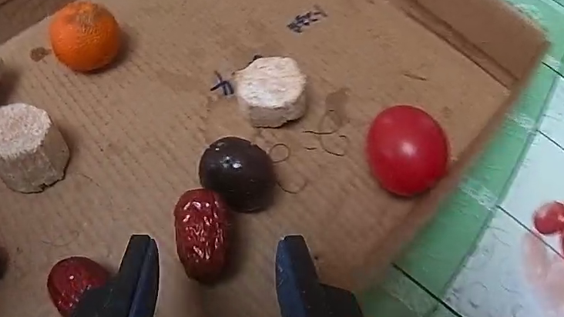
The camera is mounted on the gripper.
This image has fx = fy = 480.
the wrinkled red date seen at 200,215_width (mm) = 17
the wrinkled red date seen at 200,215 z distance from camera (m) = 0.144
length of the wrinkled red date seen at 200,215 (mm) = 29
